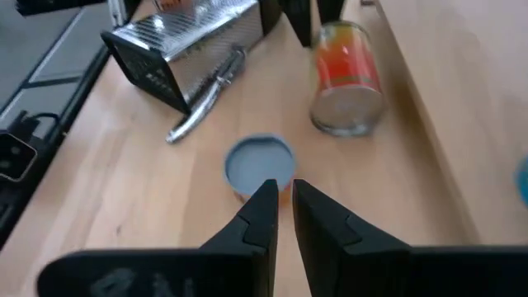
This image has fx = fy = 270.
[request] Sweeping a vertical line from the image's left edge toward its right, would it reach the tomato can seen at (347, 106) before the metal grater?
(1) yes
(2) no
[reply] 2
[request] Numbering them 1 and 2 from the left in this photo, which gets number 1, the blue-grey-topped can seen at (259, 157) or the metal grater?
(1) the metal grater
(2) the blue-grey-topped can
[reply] 1
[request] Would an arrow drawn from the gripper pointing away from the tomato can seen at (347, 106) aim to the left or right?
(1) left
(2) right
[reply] 1
